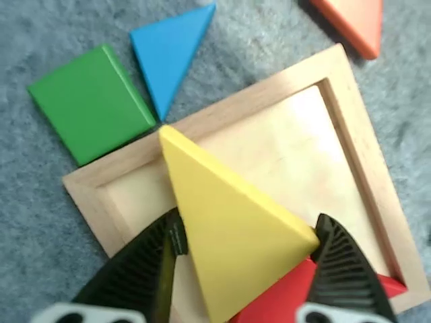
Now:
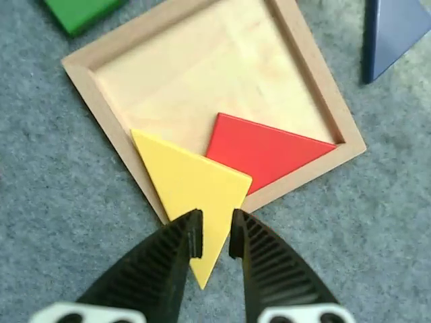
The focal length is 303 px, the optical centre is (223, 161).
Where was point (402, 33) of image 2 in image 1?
out of view
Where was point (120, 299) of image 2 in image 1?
on the gripper
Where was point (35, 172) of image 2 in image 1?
[29, 306]
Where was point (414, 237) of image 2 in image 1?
out of view
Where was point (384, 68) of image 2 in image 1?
out of view
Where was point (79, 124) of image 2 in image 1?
[83, 259]
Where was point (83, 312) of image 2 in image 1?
on the gripper
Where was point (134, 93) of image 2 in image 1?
hidden
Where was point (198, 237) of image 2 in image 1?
on the gripper
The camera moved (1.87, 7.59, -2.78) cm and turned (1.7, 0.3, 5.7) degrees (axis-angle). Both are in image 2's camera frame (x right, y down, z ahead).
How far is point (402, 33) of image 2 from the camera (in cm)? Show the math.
Same point in image 1: out of view, so can't triangulate
Estimated depth ≈ 16.0 cm
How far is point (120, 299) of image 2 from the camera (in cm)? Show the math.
Same point in image 1: it moves with the camera, so can't triangulate
Estimated depth ≈ 7.8 cm
